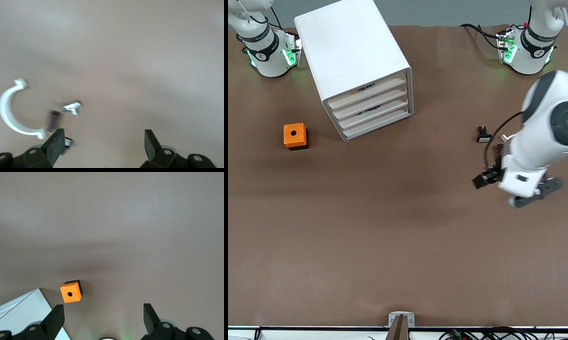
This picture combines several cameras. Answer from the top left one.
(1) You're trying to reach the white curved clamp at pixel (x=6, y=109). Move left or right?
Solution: Left
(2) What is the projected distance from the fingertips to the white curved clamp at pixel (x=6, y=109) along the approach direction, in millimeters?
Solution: 245 mm
